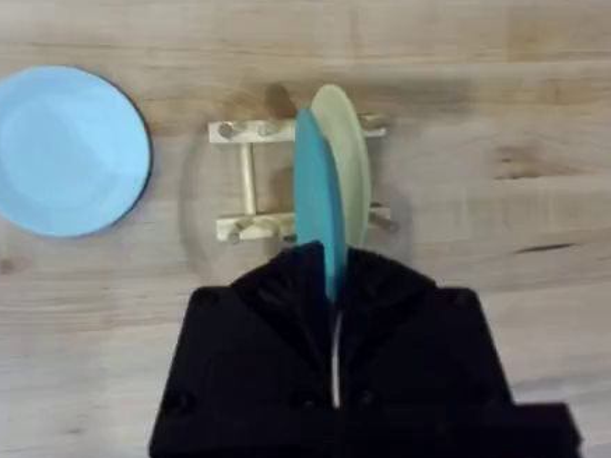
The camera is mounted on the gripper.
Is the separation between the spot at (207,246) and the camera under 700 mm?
yes
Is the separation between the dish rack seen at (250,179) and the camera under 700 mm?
yes
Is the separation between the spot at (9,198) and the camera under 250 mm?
no
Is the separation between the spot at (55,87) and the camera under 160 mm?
no
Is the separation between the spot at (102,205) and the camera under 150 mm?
no
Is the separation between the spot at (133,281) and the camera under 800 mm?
yes
